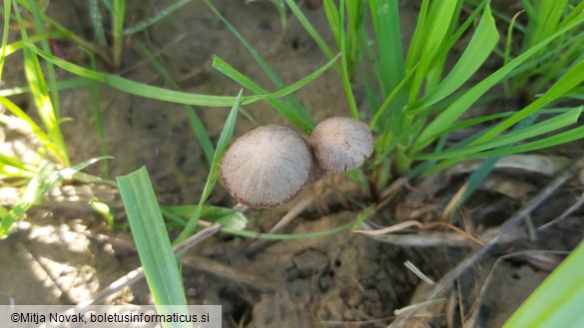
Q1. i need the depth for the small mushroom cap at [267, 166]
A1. Maybe 17.1 centimetres.

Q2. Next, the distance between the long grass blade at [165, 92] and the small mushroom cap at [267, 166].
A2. Approximately 3.8 centimetres.

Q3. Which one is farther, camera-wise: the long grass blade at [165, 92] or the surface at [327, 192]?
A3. The surface at [327, 192] is further.

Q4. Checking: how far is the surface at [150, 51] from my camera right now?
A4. Approximately 23.6 centimetres.

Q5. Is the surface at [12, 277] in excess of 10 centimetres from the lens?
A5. Yes.

